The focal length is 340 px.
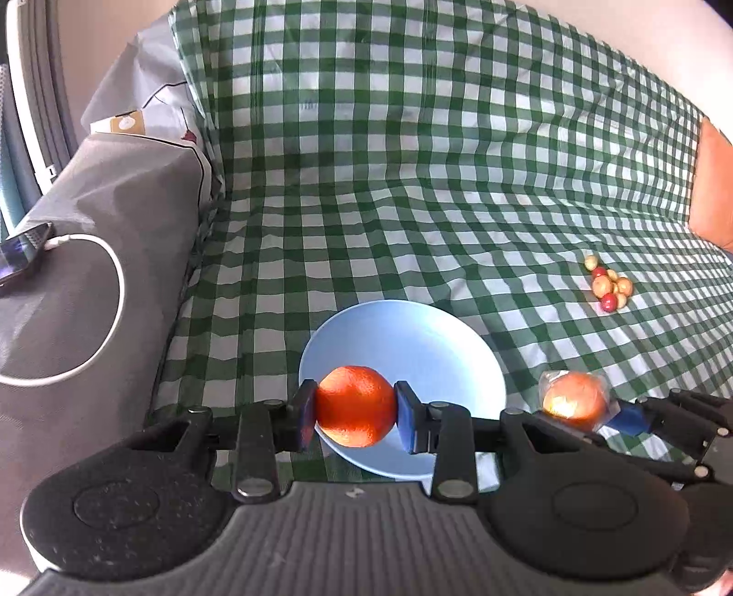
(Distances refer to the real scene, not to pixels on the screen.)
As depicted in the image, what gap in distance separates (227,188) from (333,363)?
1.249ft

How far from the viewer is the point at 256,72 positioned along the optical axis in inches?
17.39

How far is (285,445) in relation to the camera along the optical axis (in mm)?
98

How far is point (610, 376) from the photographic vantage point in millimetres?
333

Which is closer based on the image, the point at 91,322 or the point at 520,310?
the point at 91,322

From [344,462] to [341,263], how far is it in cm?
25.7

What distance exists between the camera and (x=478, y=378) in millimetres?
314

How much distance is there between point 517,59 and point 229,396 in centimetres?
72.6

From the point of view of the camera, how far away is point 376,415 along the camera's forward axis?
0.408ft

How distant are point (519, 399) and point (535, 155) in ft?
1.720

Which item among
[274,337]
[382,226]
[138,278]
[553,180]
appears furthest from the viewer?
[553,180]

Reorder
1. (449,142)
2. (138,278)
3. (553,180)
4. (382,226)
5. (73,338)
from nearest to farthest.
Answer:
(73,338) → (138,278) → (382,226) → (449,142) → (553,180)

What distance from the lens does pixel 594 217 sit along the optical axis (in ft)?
1.927

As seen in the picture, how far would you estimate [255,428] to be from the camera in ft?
0.277

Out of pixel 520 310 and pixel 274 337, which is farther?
pixel 520 310

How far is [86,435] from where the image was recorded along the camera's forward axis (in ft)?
0.508

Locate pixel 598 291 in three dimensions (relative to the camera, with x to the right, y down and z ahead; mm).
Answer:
(373, -23, 431)

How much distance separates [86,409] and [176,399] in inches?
4.47

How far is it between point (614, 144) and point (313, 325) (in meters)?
0.804

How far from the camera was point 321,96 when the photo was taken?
1.580 ft

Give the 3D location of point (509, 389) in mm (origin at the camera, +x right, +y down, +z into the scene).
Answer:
(158, 86, 321)

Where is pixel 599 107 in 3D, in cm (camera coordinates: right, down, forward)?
(55.0, -45.1, 52.4)

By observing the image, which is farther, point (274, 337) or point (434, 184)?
point (434, 184)
